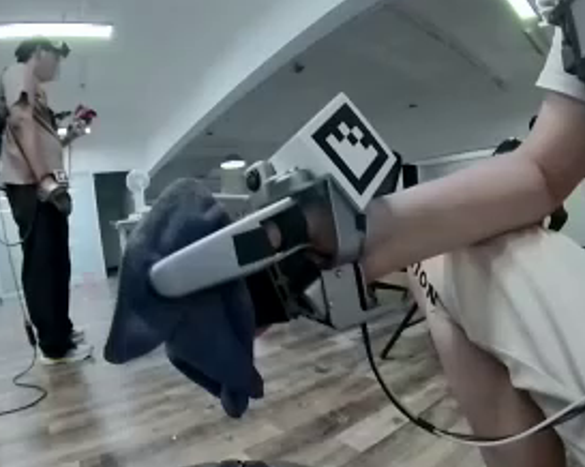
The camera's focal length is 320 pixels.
The distance between the lens and the surface at (140, 142) is four thousand seven hundred thirty-six millimetres.
The distance between the lens and the surface at (230, 131) is four thousand seven hundred ninety-four millimetres.
The distance between the lens and the surface at (395, 50) is three thousand three hundred eighty-nine millimetres.
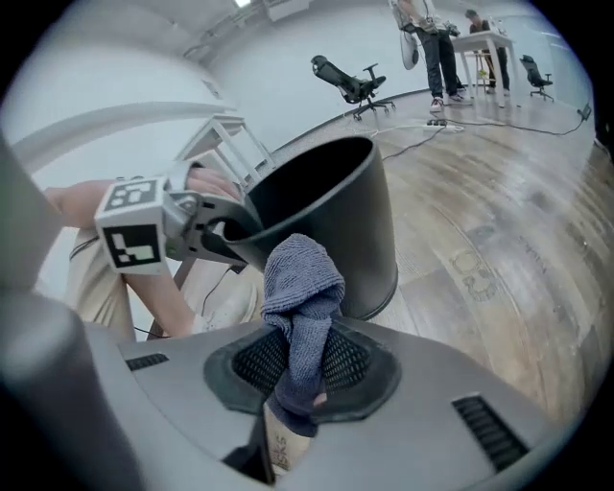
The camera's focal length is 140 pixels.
The distance between the lens and the surface at (314, 279) is eighty-seven millimetres.
The distance between the lens and the surface at (271, 348) is seventy-five millimetres.
The distance between the lens and the surface at (256, 330) is seventy-six millimetres.
